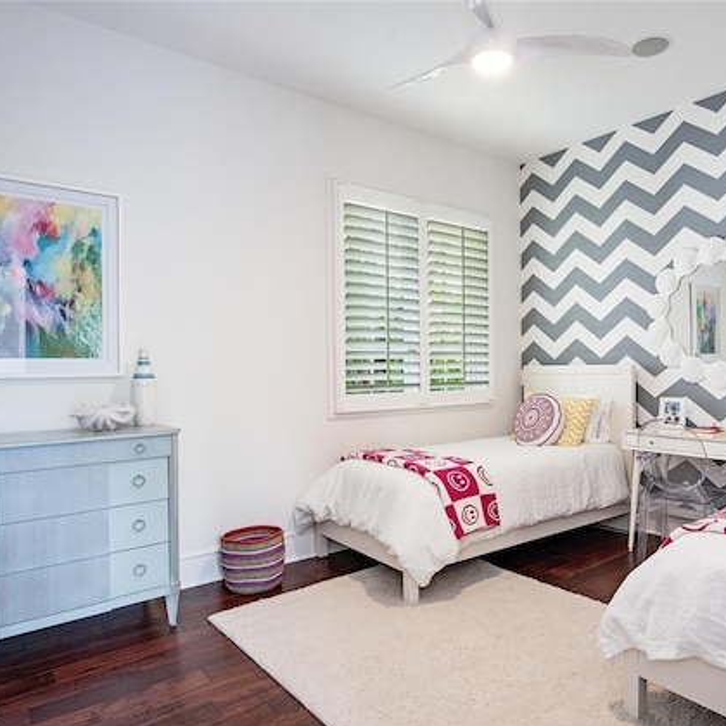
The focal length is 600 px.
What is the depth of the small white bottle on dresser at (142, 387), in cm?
285.2
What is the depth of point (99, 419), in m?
2.680
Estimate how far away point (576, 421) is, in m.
4.016
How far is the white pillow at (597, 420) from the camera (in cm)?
413.3
